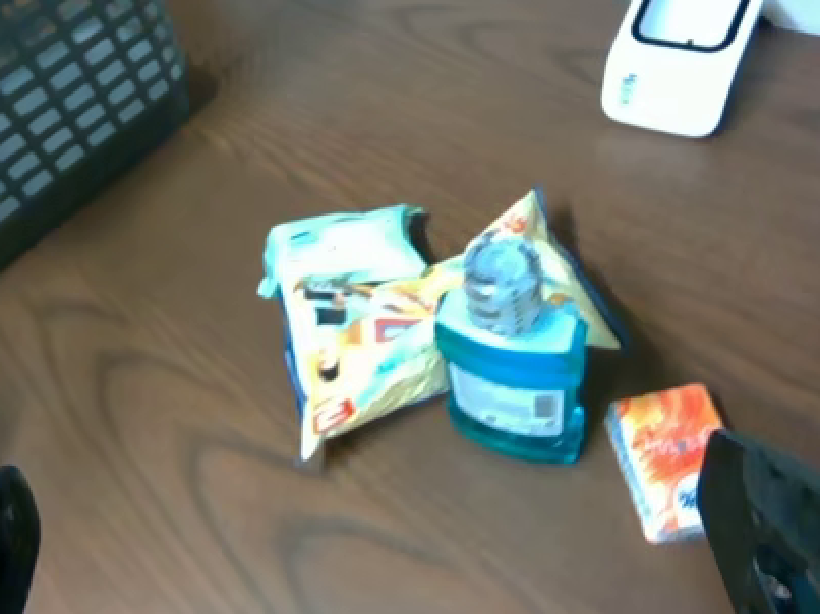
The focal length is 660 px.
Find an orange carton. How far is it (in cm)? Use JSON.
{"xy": [662, 423], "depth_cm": 35.1}
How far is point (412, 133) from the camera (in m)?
0.581
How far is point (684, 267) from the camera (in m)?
0.438
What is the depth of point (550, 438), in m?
0.353
